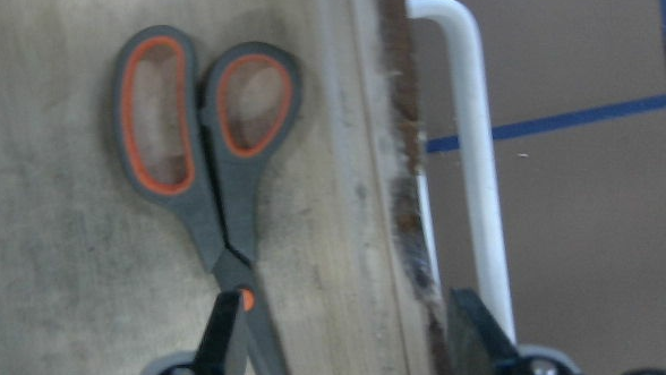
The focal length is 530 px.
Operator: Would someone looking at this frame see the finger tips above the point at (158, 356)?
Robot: yes
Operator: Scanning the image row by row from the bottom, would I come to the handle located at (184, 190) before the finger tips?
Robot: no
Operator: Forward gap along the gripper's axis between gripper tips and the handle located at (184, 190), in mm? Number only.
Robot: 59
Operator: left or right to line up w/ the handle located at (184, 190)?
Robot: left
